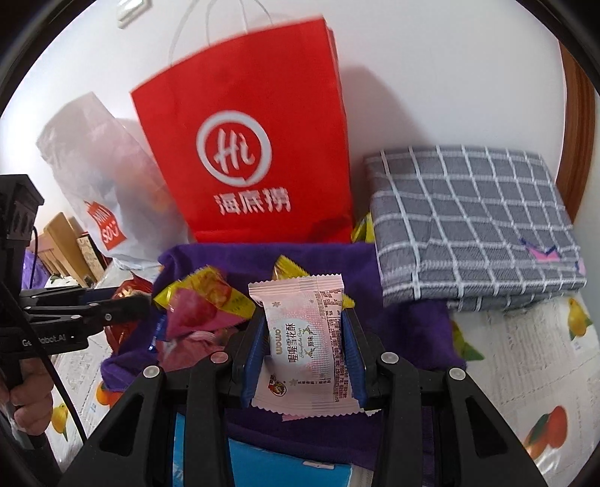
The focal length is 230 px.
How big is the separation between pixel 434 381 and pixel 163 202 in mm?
366

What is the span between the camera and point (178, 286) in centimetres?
21.0

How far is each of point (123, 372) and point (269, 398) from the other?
19.5 cm

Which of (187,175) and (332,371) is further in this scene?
(187,175)

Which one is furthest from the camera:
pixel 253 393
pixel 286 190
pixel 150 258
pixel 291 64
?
pixel 150 258

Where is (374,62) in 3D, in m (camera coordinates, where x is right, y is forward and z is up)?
(0.095, 0.222, 0.262)

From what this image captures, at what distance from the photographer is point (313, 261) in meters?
0.265

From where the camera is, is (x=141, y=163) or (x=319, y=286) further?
(x=141, y=163)

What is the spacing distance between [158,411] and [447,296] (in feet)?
0.678

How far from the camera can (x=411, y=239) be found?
207mm

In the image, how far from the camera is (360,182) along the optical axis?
0.332 metres

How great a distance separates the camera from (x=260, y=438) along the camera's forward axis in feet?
0.414

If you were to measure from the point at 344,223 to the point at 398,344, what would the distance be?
14.5 centimetres

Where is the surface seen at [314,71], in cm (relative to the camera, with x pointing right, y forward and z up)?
(0.8, 15.0, 15.5)

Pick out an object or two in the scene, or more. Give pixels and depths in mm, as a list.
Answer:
- pink wowo pastry packet (306,337): 101 mm
- folded grey checked cloth (469,217): 218 mm

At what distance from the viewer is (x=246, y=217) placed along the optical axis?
10.70 inches

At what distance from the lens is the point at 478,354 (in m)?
0.161

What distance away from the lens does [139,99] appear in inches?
6.52
